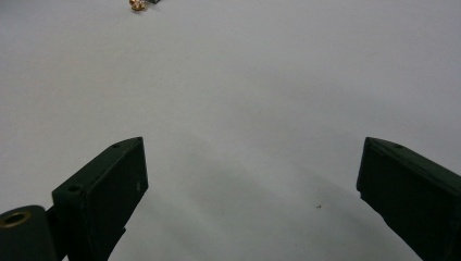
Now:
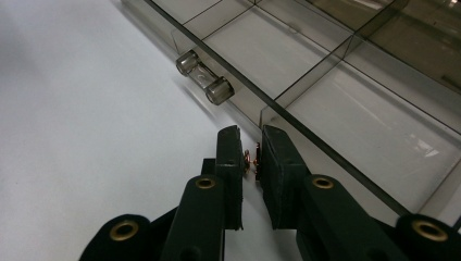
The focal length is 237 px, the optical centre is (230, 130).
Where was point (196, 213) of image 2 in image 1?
on the gripper
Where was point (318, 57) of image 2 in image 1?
out of view
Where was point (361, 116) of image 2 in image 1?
out of view
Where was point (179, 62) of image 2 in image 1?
out of view
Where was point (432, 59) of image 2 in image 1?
out of view
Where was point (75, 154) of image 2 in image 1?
[18, 12]
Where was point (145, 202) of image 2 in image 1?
[57, 15]
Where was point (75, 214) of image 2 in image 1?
[22, 26]
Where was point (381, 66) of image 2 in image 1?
out of view
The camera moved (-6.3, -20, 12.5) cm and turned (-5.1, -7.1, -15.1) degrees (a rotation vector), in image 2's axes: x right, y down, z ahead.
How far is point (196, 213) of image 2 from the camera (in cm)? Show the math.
In image 1: it moves with the camera, so can't triangulate
Depth by eye ≈ 5.3 cm
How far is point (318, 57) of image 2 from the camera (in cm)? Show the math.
In image 1: out of view, so can't triangulate
Depth by eye ≈ 14.1 cm
